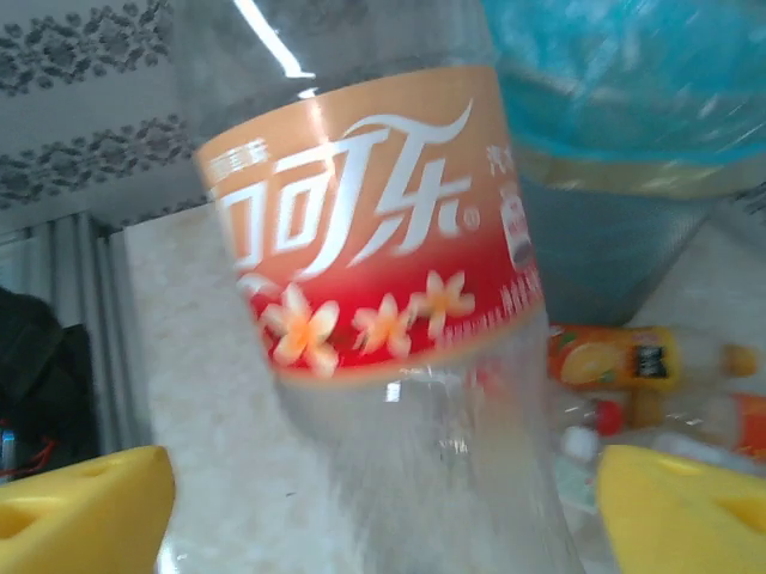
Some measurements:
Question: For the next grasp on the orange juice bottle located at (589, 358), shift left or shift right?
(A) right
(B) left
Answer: (A) right

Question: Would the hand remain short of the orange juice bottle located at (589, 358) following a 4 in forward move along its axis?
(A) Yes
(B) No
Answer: (A) Yes

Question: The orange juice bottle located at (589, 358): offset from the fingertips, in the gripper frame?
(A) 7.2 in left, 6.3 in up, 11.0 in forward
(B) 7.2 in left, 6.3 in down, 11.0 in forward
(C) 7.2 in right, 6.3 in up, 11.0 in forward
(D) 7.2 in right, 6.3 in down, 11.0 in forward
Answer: (D) 7.2 in right, 6.3 in down, 11.0 in forward

